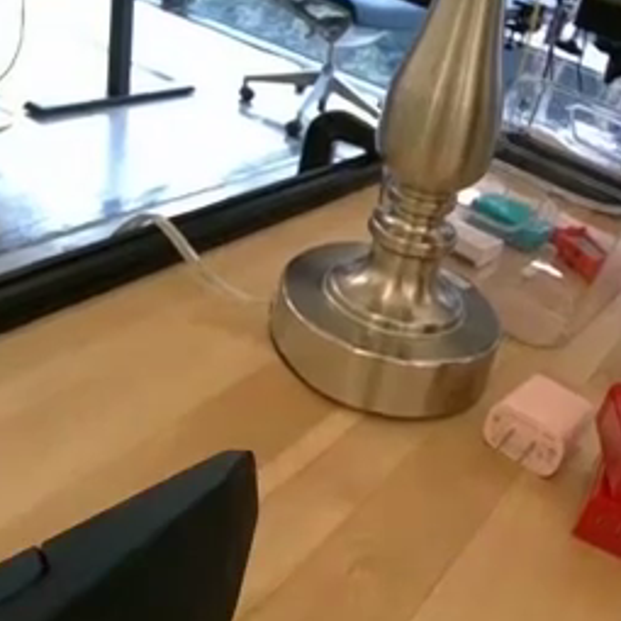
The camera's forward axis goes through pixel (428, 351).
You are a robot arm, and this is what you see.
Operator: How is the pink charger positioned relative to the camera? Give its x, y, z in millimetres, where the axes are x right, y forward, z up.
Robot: (54, 395, -33)
